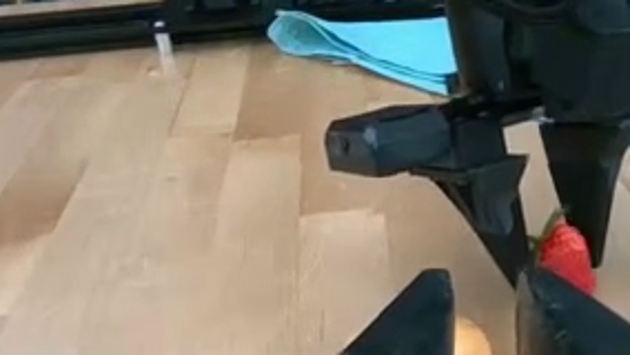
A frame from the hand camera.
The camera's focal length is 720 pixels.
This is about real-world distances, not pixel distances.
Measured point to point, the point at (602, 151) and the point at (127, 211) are 270 millimeters apart.
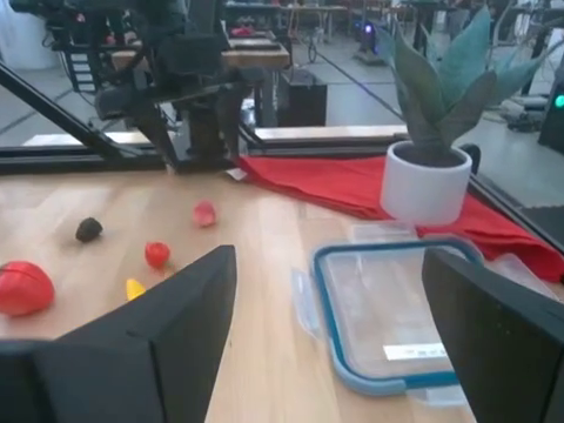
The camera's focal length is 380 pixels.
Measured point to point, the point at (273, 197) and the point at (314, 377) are 284 millimeters apart.
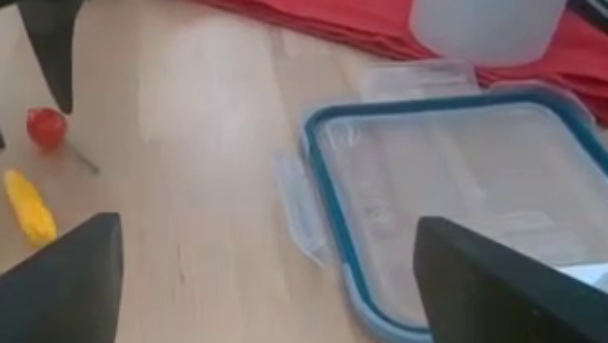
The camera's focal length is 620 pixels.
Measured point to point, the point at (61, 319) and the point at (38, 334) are 7 millimeters apart.
